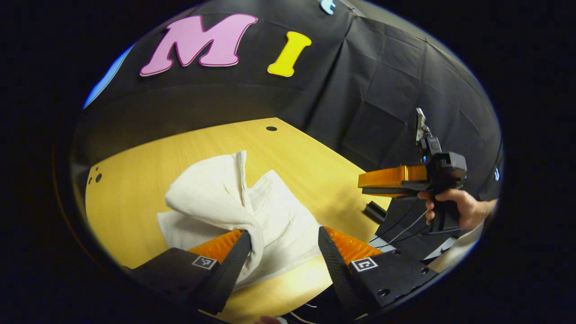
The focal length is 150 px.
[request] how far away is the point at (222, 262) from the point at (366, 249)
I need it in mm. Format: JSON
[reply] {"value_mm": 107}
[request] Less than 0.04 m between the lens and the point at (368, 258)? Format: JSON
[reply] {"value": false}
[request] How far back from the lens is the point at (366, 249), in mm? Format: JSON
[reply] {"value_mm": 82}
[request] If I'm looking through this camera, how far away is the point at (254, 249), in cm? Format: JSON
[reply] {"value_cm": 13.0}
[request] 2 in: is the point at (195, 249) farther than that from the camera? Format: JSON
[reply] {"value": true}
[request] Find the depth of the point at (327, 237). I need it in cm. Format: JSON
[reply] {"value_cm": 11.5}
